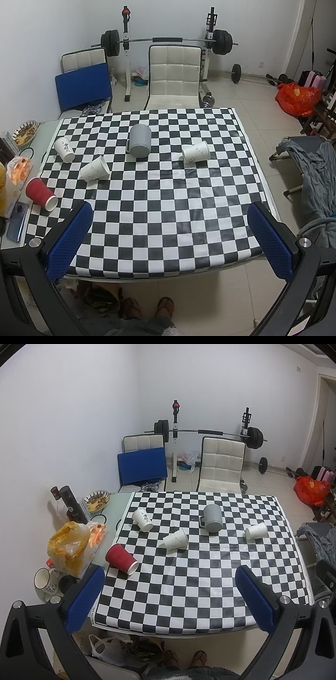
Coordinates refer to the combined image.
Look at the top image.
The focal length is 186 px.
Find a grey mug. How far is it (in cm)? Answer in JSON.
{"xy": [140, 140], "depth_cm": 66.3}
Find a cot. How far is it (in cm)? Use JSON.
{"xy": [307, 142], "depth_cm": 145.3}
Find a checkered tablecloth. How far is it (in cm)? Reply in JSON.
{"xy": [159, 210], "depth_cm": 57.6}
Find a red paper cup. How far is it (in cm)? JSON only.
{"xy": [41, 193], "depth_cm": 50.8}
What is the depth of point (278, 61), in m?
2.511
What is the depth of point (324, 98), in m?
2.001
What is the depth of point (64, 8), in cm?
112.2
